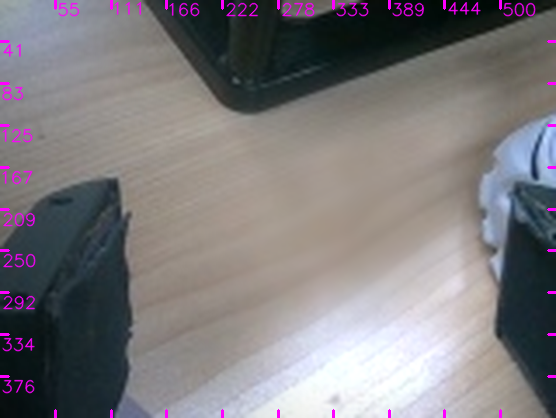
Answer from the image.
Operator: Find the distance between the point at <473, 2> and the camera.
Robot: 33.9 cm
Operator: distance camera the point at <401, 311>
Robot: 24.8 cm
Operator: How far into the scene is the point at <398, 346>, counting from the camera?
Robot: 23.9 cm
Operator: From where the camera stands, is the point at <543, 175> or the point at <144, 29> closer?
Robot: the point at <543, 175>
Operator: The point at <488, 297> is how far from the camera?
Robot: 25.7 cm
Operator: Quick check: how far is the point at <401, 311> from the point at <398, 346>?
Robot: 1.3 cm
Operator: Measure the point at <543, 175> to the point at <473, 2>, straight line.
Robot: 12.1 cm
